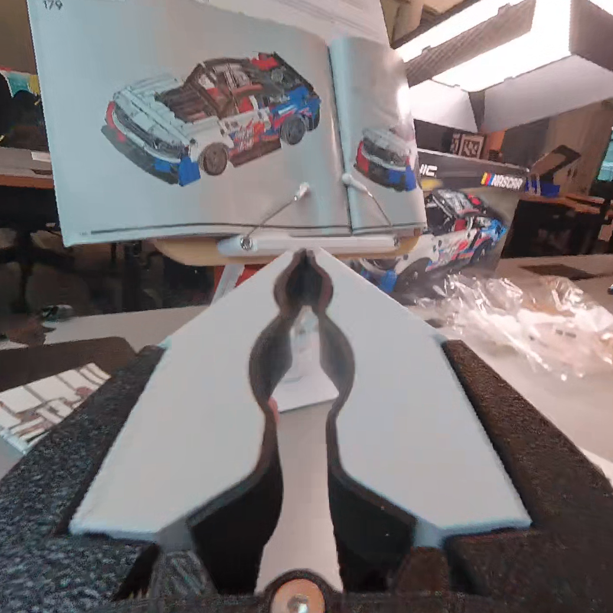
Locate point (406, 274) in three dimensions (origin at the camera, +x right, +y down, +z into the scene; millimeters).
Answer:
(173, -53, 806)

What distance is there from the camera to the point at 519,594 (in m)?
0.056

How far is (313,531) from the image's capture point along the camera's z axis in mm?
334

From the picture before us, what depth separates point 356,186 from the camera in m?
0.470

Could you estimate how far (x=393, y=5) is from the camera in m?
4.703

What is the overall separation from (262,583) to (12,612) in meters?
0.269

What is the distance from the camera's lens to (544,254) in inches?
175.54

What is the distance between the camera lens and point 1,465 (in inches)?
13.57

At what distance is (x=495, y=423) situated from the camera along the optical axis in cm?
7.9

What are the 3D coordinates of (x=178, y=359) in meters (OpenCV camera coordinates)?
(-0.025, 0.010, 0.093)

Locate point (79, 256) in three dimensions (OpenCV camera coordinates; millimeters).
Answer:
(-1275, -284, 2721)

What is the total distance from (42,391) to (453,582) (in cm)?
43.7

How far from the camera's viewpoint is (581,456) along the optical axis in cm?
7.3

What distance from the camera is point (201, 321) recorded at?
4.09 inches
